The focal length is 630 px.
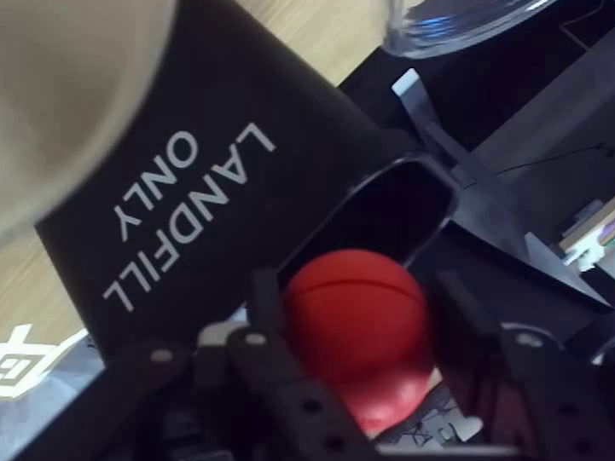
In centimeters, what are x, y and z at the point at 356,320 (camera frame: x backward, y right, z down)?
(-14.9, 1.1, 2.1)

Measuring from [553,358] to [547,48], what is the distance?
2.73 meters

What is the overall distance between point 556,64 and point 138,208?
2784 millimetres

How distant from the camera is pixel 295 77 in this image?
281 mm

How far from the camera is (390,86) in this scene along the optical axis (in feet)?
6.68

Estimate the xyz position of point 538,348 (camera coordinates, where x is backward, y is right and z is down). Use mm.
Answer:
(-129, 45, 23)

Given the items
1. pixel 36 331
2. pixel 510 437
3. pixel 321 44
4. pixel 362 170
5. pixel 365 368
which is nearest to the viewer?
pixel 510 437

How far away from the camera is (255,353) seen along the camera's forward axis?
0.12 meters

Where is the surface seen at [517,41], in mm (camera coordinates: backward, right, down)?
(-2408, 767, -699)

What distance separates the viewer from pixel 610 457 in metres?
0.09

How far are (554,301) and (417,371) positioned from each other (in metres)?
1.19

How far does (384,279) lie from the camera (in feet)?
0.52

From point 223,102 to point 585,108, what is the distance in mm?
2691

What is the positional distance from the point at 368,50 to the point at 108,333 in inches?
12.04

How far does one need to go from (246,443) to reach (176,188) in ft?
0.62

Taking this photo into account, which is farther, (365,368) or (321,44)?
(321,44)

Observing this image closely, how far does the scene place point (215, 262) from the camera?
26.9 cm

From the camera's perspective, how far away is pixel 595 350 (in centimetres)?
100.5

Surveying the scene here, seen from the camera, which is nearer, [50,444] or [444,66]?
[50,444]

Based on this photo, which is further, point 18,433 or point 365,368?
point 18,433

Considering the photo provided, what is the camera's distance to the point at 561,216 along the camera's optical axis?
2617 mm

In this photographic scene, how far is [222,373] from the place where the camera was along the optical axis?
121 mm

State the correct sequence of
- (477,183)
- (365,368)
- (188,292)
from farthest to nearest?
(477,183), (188,292), (365,368)
